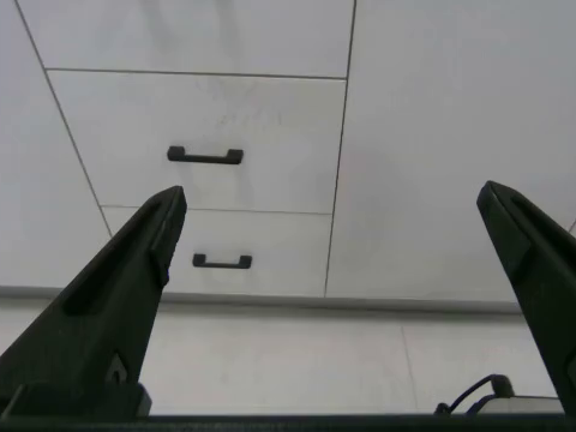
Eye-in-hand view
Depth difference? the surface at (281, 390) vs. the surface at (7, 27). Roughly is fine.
Behind the surface at (7, 27), at a greater camera distance, sits the surface at (281, 390), by 26cm.

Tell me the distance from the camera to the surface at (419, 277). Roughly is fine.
The distance from the camera to the surface at (419, 277) comes out to 71cm.

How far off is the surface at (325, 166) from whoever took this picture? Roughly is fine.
Relative to the camera, the surface at (325, 166) sits at a depth of 56cm.

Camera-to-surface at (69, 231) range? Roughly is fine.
Measured from the camera, the surface at (69, 231) is 69cm away.

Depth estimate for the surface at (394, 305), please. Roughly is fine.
Relative to the camera, the surface at (394, 305) sits at a depth of 84cm.

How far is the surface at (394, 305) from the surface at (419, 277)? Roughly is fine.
Taking depth into account, the surface at (394, 305) and the surface at (419, 277) are 16cm apart.

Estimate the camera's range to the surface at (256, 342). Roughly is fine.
Along the camera's viewing axis, the surface at (256, 342) is 80cm out.

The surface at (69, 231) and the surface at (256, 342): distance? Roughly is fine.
The distance from the surface at (69, 231) to the surface at (256, 342) is 40cm.

